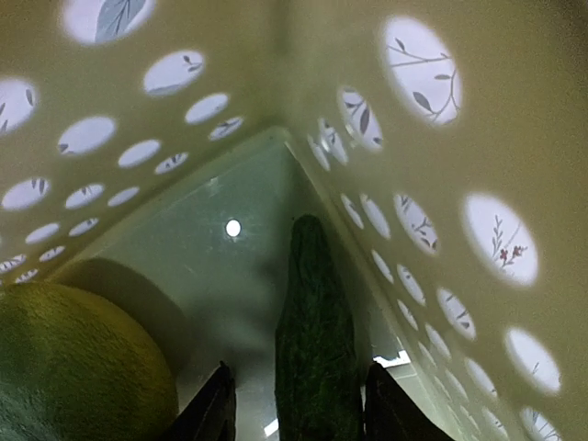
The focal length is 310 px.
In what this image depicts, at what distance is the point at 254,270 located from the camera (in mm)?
89

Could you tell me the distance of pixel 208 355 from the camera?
92 millimetres

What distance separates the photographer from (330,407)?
79mm

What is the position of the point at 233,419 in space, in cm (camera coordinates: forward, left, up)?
(8.6, 2.0, -6.5)

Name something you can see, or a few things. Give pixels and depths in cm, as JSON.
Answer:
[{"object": "cucumber", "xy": [312, 303], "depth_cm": 8.5}]

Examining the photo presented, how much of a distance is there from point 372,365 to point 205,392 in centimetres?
5.1

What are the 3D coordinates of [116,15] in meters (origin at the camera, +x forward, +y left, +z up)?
(0.081, 0.063, 0.071)

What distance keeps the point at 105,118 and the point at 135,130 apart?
1.3cm

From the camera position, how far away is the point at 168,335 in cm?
9.1

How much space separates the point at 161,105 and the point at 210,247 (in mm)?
46

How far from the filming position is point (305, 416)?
0.08m

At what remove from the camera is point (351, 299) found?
0.308 ft

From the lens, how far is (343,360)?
3.26 inches

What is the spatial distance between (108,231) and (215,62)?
0.204 ft

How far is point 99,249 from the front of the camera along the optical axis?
3.44 inches
